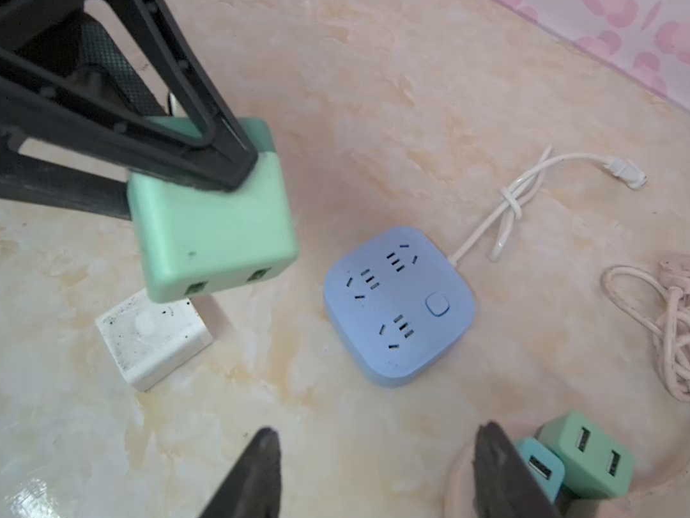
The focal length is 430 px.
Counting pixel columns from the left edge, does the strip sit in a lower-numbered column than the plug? no
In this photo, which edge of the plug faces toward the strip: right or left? right
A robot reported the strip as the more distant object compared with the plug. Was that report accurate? yes
